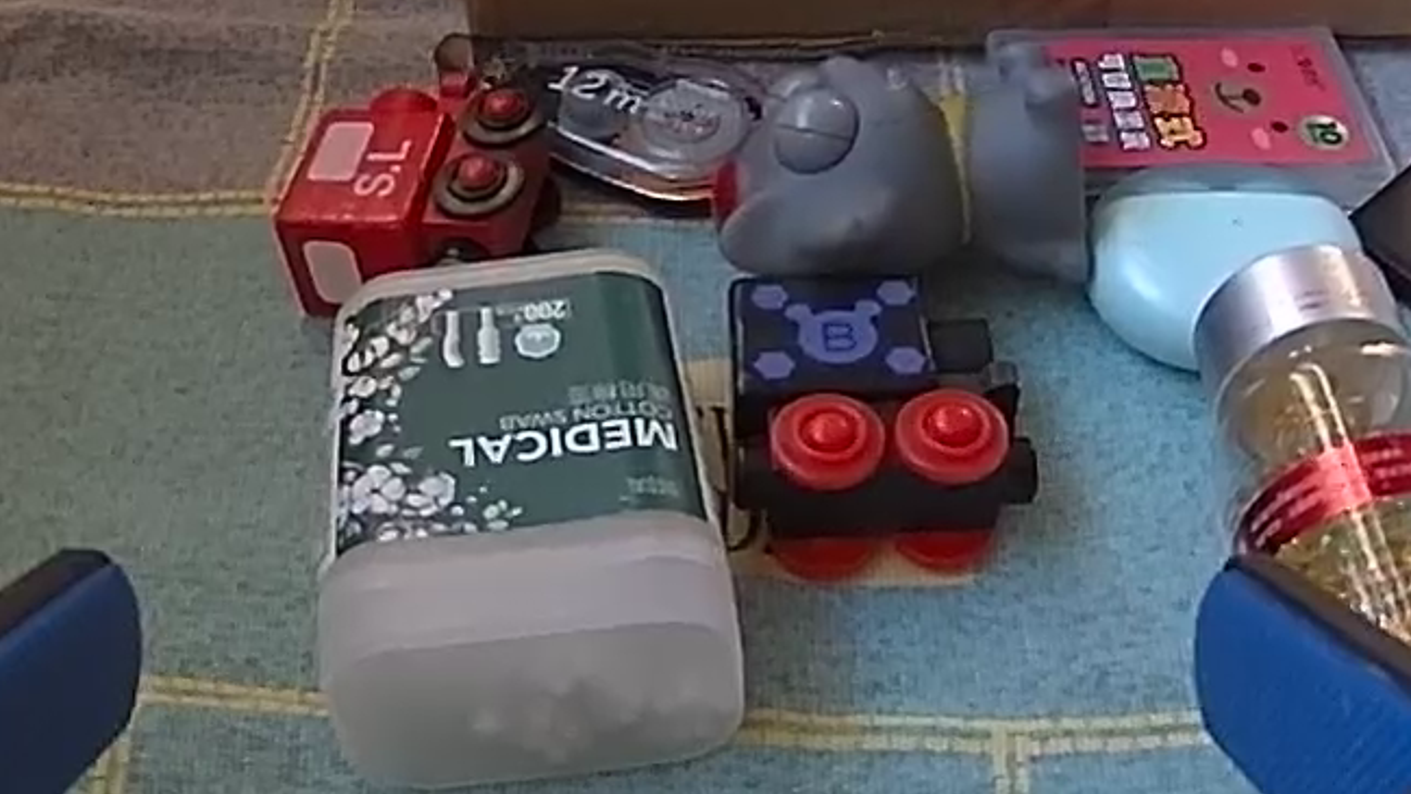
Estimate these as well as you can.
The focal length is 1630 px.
Pushing the pink card to the cotton swab container seen at [518, 510] moves it, in depth from the camera, closer
Sliding the red toy car over to the cotton swab container seen at [518, 510] would move it in the image in this vertical direction: down.
Pushing the capsule bottle to the pink card moves it, in depth from the camera, farther
